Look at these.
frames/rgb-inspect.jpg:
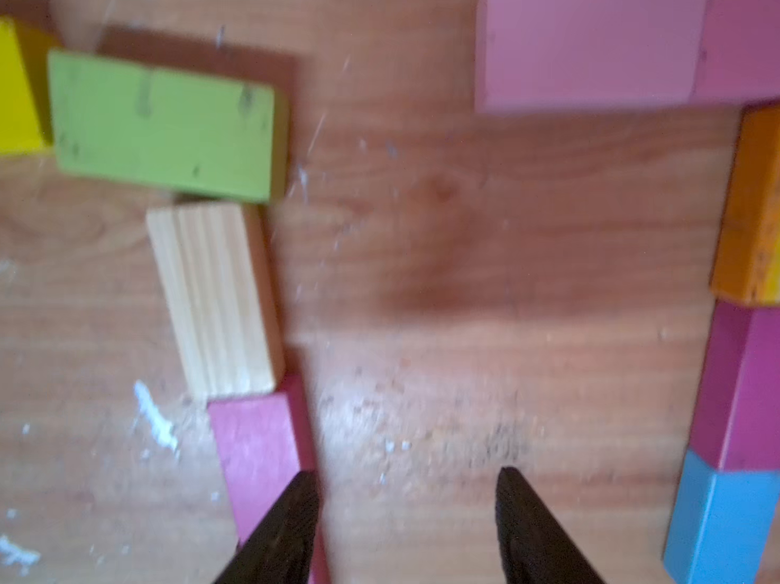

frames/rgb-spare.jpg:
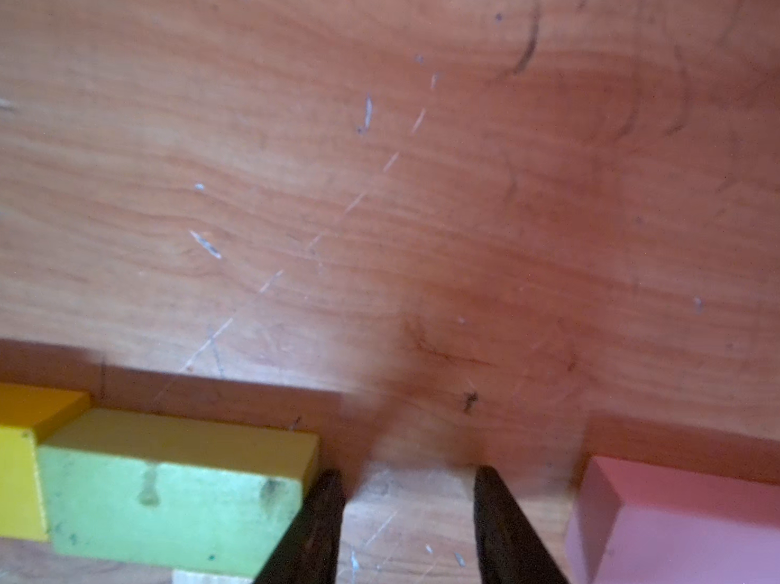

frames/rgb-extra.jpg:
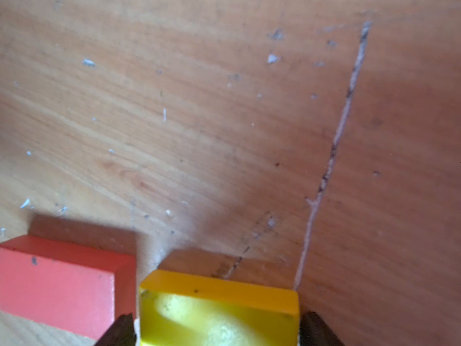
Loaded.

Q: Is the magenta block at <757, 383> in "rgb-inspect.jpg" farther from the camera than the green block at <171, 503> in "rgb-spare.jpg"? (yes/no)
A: yes
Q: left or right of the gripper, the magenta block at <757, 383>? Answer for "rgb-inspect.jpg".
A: right
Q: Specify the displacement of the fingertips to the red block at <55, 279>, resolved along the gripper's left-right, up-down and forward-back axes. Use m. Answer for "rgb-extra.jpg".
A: left 0.069 m; up 0.005 m; forward 0.018 m
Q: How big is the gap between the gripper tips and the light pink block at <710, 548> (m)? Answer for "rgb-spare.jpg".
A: 0.069 m
